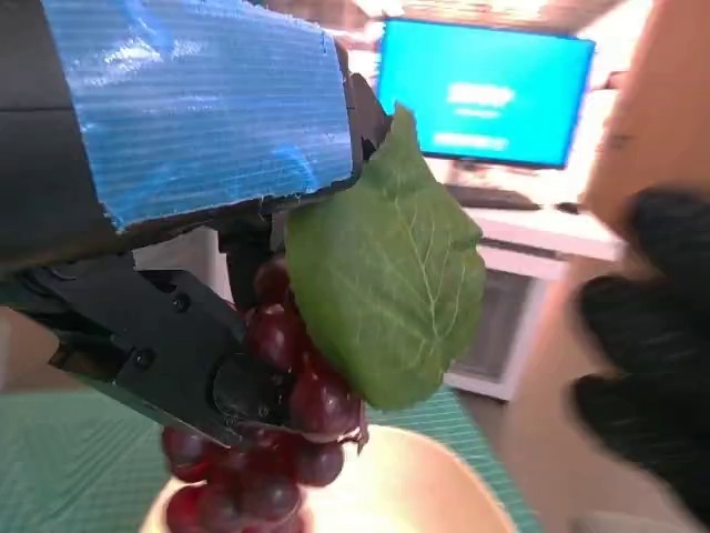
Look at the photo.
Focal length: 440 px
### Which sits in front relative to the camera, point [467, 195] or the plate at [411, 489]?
The plate at [411, 489]

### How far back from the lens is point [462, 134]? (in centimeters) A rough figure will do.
~108 cm

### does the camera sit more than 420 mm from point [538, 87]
Yes

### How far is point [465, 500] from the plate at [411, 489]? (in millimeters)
~44 mm

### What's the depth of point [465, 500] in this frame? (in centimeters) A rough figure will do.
~31 cm

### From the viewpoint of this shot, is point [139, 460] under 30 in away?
Yes

